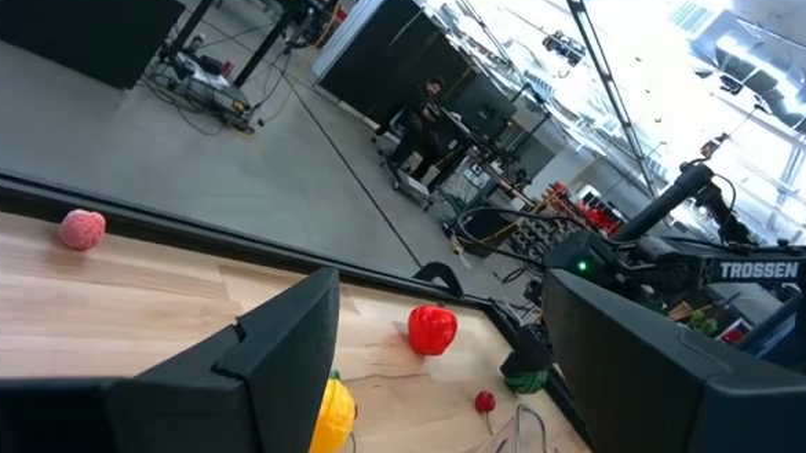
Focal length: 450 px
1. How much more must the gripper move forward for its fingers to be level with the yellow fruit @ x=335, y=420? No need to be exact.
Around 12 centimeters forward.
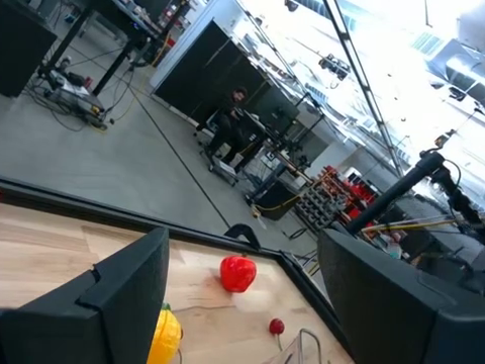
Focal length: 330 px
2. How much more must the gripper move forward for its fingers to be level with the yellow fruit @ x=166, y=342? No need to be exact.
Around 12 centimeters forward.
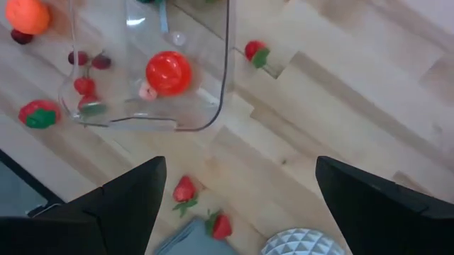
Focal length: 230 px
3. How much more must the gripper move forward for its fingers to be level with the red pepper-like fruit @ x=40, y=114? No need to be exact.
Around 21 centimeters forward.
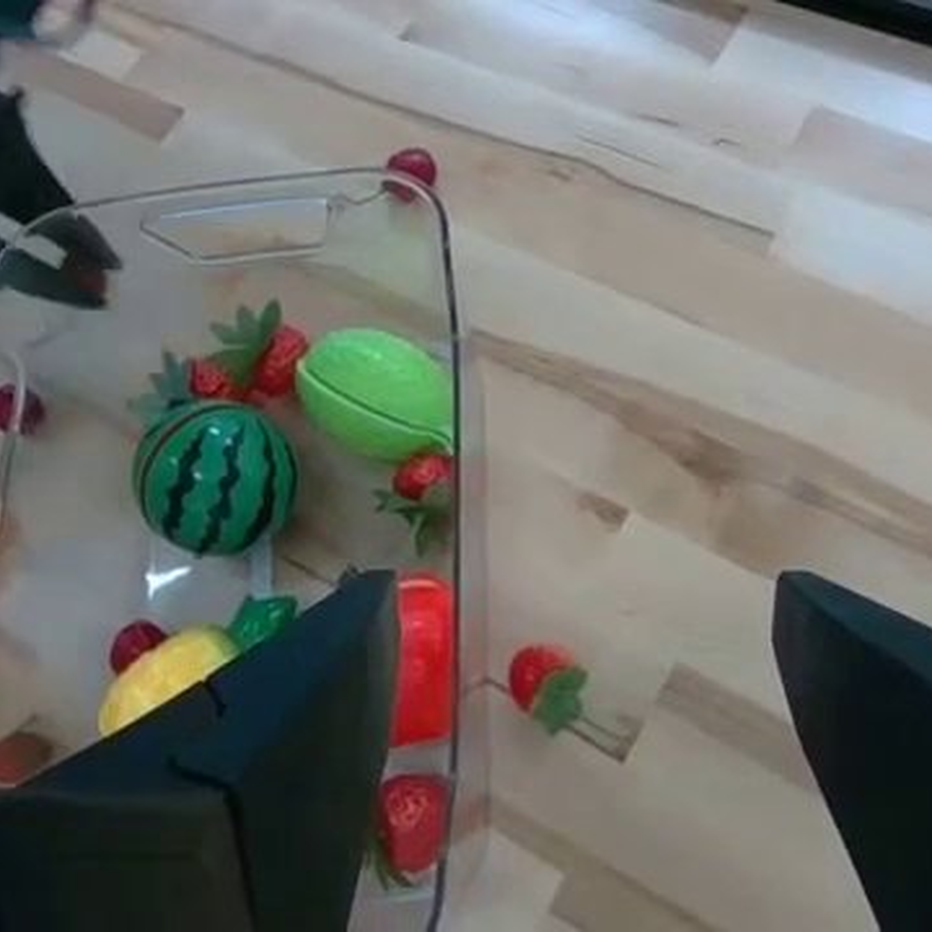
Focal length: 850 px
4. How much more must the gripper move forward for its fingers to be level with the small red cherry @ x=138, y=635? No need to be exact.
Around 20 centimeters forward.
